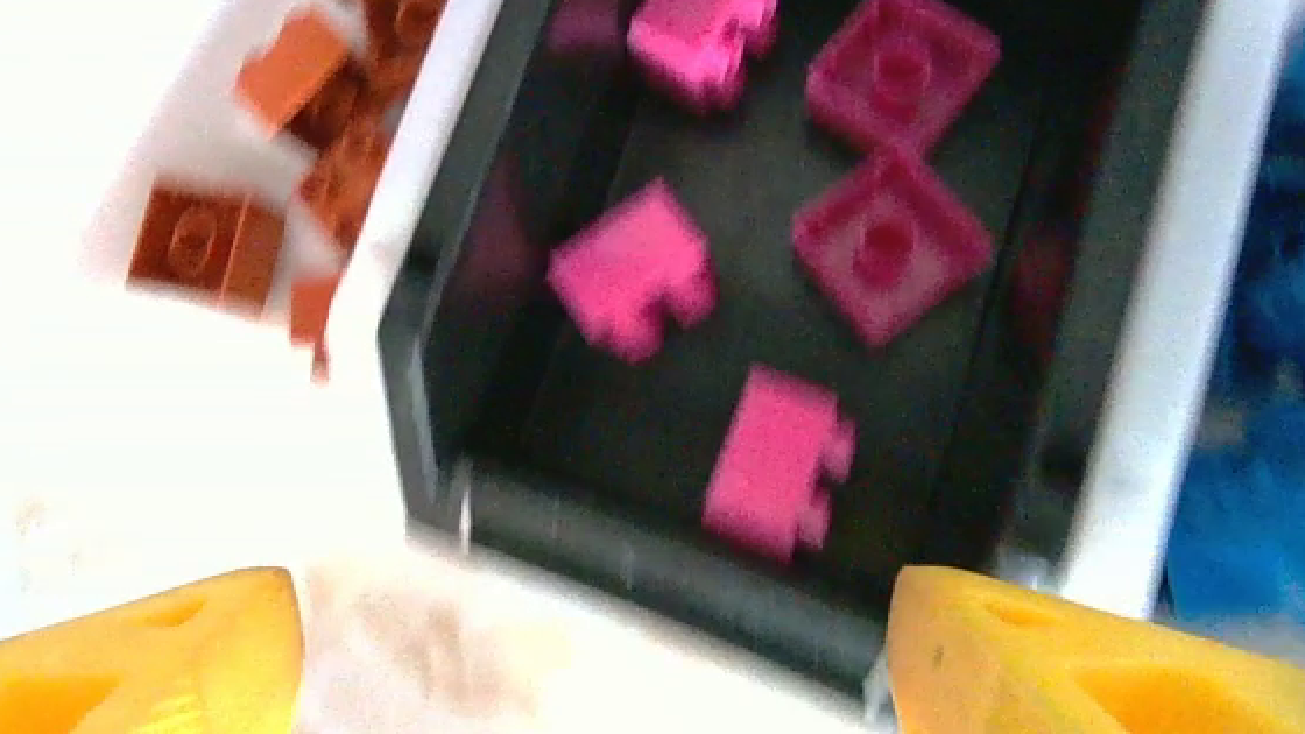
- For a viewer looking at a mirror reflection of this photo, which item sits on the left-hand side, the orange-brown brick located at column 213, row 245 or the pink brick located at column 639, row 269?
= the pink brick
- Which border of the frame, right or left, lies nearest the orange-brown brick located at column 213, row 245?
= left
